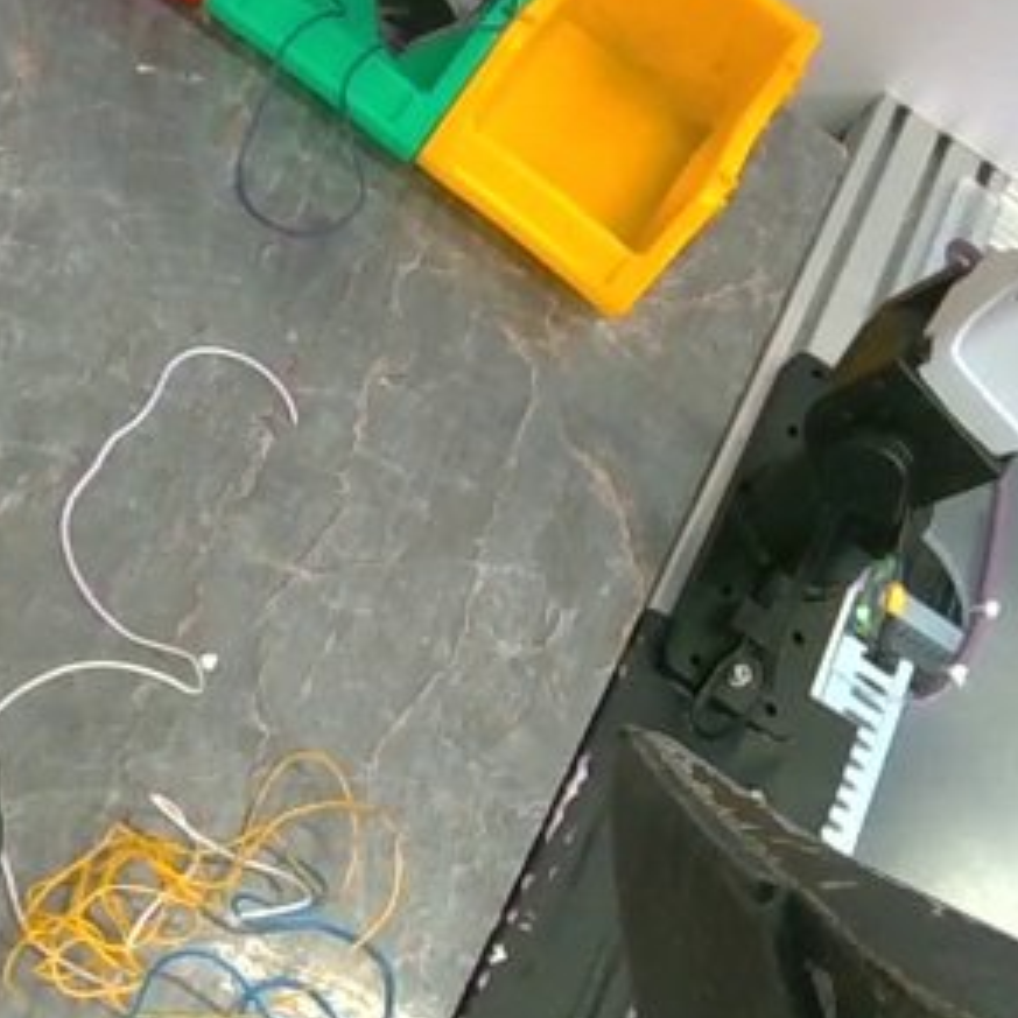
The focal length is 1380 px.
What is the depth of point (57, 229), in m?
0.59
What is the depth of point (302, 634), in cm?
55.7
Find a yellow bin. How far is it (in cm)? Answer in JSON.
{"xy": [603, 127], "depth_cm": 70.7}
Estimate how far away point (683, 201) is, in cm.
62.8
